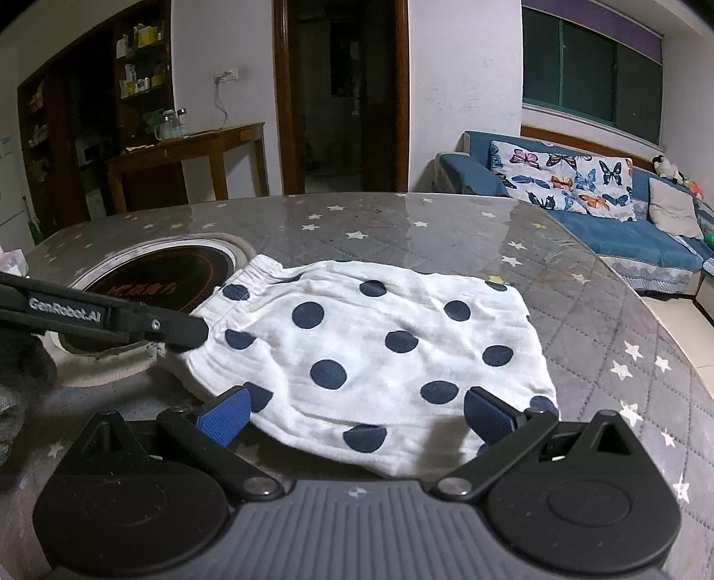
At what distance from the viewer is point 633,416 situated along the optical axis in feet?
0.545

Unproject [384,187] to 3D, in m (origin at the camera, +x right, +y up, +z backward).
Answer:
(0.207, 0.918, -2.390)

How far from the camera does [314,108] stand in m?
3.466

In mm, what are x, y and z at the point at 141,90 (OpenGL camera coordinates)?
(-1743, 1761, -1807)

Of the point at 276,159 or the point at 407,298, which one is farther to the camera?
the point at 276,159

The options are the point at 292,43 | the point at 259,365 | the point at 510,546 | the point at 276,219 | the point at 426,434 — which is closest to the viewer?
the point at 510,546

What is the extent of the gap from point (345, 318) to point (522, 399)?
0.399 ft

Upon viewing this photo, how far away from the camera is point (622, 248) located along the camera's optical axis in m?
1.315

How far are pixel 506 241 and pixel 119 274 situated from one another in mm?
534

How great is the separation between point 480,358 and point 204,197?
255.3cm

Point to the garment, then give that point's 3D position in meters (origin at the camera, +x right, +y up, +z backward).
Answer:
(379,348), at (0.014, -0.025, -0.204)

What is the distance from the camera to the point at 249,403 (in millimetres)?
123

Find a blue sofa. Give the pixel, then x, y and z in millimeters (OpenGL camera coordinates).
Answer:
(603, 223), at (1445, 500, -1514)

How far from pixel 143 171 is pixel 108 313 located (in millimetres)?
2773

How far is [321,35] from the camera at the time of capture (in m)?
2.924

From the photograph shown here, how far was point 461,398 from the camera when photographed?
0.163 m

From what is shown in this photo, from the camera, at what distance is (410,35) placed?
59.95 inches

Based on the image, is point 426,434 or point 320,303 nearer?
point 426,434

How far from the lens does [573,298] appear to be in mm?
291
